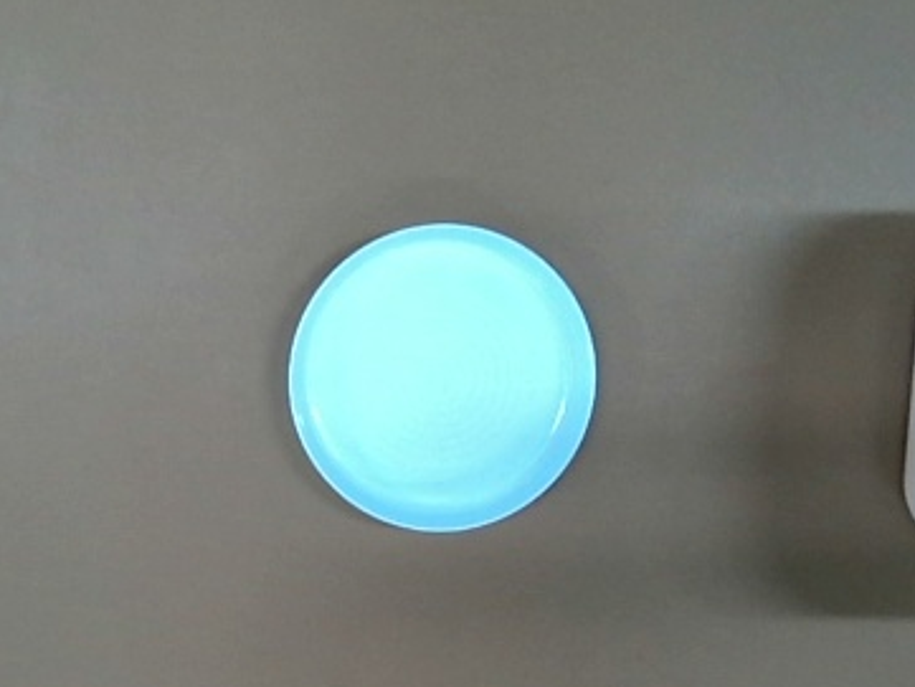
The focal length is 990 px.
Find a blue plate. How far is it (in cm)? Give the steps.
Position in the image: (442, 366)
Opposite edges: (442, 224), (442, 531)
Size in pixels = 531 − 224 = 307 px
Physical size ≈ 18.6 cm
Distance from the camera = focal length × physical size / size in pixels = 990 × 18.6 / 307 = 60.0 cm
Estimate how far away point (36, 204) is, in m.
0.595
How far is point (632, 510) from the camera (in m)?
0.626
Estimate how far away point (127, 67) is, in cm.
58.5
